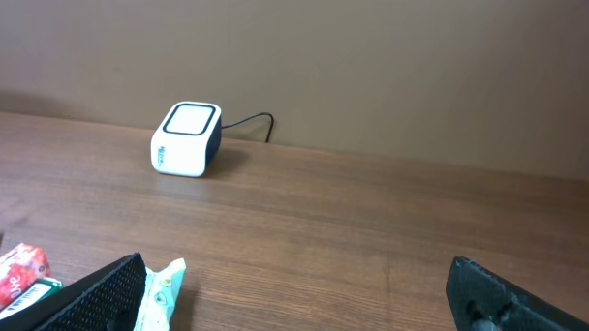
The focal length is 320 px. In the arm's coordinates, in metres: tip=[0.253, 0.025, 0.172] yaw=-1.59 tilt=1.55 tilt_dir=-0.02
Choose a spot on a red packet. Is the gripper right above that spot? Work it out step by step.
Red packet: at (20, 266)
Going straight down, the gripper lands: below the picture
Gap right in the picture ≈ -0.217 m
Gap up in the picture ≈ 0.120 m
Picture right, in the arm's axes = (cos(yaw), sin(yaw)) = (cos(-1.59), sin(-1.59)) = (-0.019, -1.000)
Picture up, in the arm's axes = (-sin(yaw), cos(yaw)) = (1.000, -0.019)
Move = gap right · picture right + gap up · picture up = -0.217 · (-0.019, -1.000) + 0.120 · (1.000, -0.019) = (0.124, 0.215) m
New position = tip + move = (0.253, 0.025) + (0.124, 0.215) = (0.377, 0.240) m
Length of the move = √(0.124² + 0.215²) = 0.248 m
Lined up (within 0.02 m)? 0.248 ≥ 0.02, so no
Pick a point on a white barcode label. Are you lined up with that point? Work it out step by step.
White barcode label: at (44, 287)
Going straight down, the gripper lands: below the picture
Gap right in the picture ≈ -0.199 m
Gap up in the picture ≈ 0.114 m
Picture right, in the arm's axes = (cos(yaw), sin(yaw)) = (cos(-1.59), sin(-1.59)) = (-0.019, -1.000)
Picture up, in the arm's axes = (-sin(yaw), cos(yaw)) = (1.000, -0.019)
Move = gap right · picture right + gap up · picture up = -0.199 · (-0.019, -1.000) + 0.114 · (1.000, -0.019) = (0.118, 0.197) m
New position = tip + move = (0.253, 0.025) + (0.118, 0.197) = (0.371, 0.222) m
Length of the move = √(0.118² + 0.197²) = 0.230 m
Lined up (within 0.02 m)? 0.230 ≥ 0.02, so no
